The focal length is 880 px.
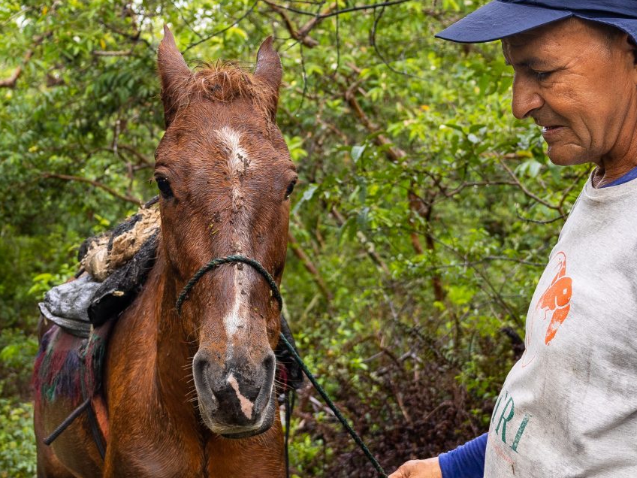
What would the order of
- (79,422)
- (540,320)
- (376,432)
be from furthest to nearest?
(376,432), (79,422), (540,320)

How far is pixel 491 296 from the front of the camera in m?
5.91

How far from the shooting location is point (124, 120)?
33.6 feet

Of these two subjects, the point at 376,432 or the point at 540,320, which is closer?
the point at 540,320

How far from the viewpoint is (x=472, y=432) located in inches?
226

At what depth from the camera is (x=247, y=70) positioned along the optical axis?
317 cm

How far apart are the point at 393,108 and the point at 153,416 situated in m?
7.14

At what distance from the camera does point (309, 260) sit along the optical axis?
1008cm

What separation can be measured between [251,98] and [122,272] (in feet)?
3.61

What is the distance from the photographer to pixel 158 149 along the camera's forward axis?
2.77 m

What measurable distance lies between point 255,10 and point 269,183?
19.0 ft

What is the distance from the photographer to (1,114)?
10.2 m

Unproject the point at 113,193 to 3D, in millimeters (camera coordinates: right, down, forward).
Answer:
(-2356, -506, 10209)

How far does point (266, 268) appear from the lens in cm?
252

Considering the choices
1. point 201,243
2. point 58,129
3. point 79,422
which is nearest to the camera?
point 201,243

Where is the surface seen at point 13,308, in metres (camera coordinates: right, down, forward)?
(-4.70, 1.08, 13.48)

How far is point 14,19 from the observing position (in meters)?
10.6

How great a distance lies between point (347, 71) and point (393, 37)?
1.02 metres

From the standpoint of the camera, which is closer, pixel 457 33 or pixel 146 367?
pixel 457 33

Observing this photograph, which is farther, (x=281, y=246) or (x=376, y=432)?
(x=376, y=432)

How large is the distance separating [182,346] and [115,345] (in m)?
0.84

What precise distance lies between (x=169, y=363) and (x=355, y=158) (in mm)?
2803

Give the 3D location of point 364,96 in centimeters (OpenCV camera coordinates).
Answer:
(45, -138, 889)
